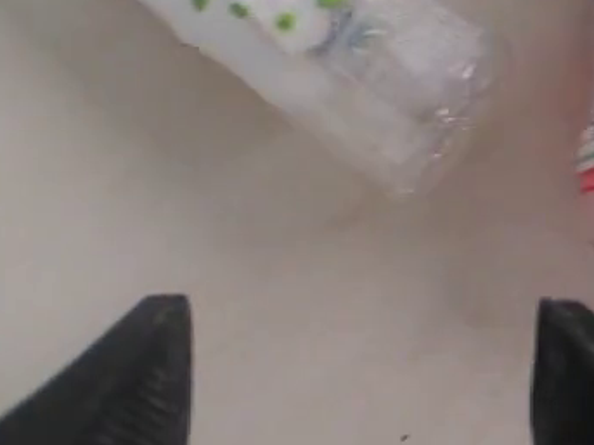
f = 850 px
The lime bottle seen at column 264, row 16 has a depth from the camera of 0.27 meters.
The depth of the spot at pixel column 461, row 51 is 0.25 meters.
The spot at pixel column 47, row 33 lies at a distance from the lime bottle seen at column 264, row 16 of about 0.12 meters.
The spot at pixel column 295, row 386 has a depth from the camera of 0.31 meters.
In camera coordinates, the spot at pixel column 312, row 49 has a depth of 0.26 meters.
The segment joining the spot at pixel column 388, row 253 and the spot at pixel column 167, row 267 has a length of 0.08 meters.
The distance from the camera to the spot at pixel column 167, row 267 is 0.33 meters.
The direct distance between the spot at pixel column 461, row 51 and the spot at pixel column 312, row 49 works out to 0.05 meters.
